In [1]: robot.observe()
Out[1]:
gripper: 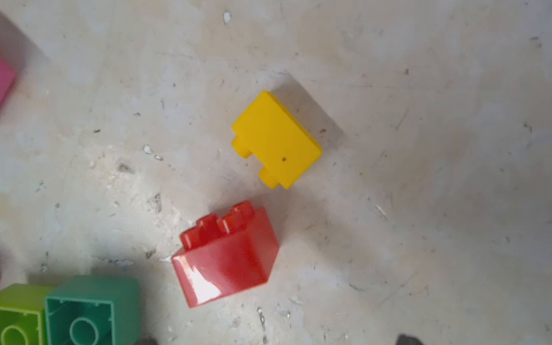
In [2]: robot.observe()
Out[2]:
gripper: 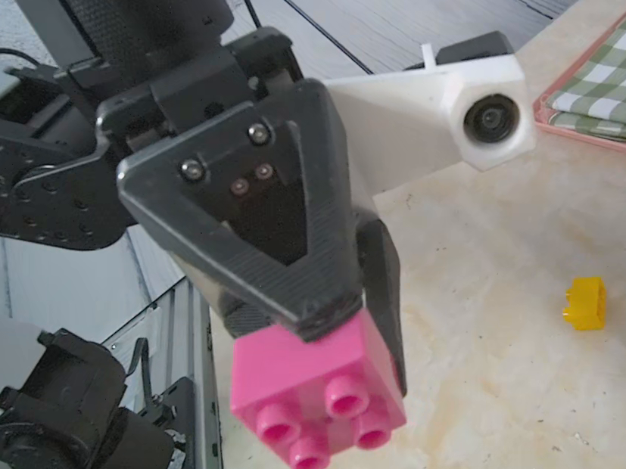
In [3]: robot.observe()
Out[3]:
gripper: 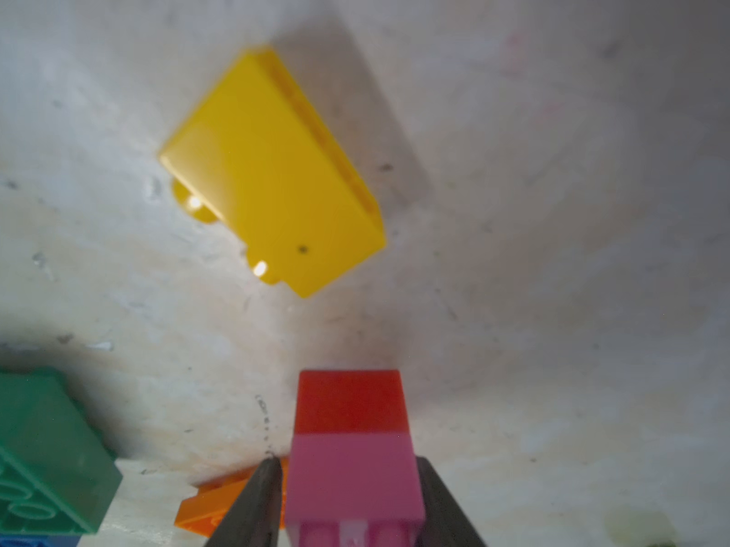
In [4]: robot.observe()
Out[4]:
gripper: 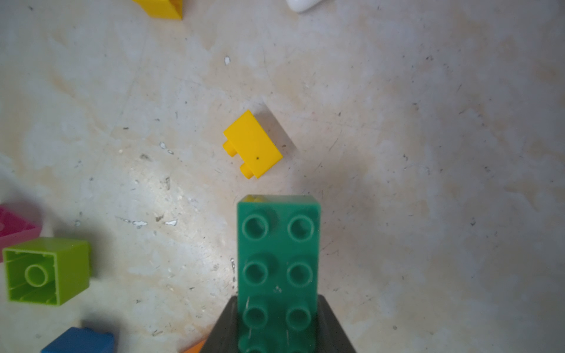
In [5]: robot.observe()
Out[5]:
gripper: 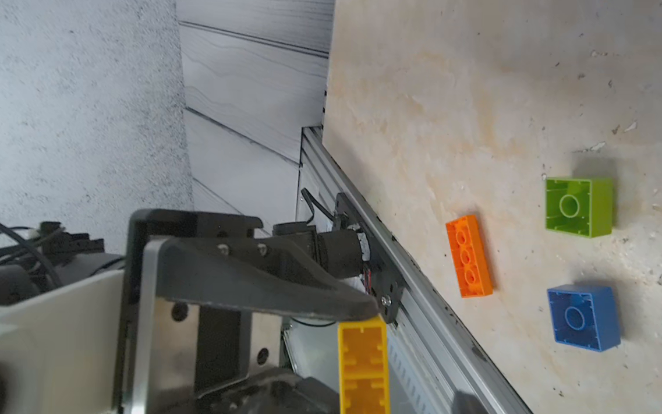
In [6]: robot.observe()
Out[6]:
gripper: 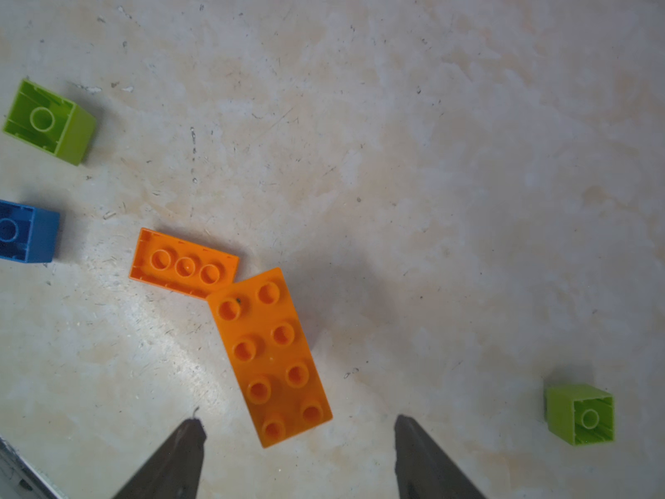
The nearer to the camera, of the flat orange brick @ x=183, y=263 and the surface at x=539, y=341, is the flat orange brick @ x=183, y=263.
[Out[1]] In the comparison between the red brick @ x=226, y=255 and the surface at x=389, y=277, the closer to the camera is the red brick @ x=226, y=255.
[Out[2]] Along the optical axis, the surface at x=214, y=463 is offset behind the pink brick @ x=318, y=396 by 35.0 centimeters.
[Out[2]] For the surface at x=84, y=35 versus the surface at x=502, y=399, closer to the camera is the surface at x=84, y=35.
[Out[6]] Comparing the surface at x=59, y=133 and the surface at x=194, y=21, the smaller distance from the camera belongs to the surface at x=59, y=133.
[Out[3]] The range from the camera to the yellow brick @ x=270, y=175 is 4.9 centimeters.
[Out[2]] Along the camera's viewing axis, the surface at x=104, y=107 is 18.6 centimeters out.
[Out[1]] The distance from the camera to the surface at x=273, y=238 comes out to 14.9 centimeters.
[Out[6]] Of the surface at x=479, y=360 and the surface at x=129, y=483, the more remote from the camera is the surface at x=479, y=360.
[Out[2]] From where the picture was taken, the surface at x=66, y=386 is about 42.1 centimeters away.
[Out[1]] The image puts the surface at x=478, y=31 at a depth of 12.8 centimeters.
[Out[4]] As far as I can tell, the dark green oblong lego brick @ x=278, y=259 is 7.3 centimeters from the camera.
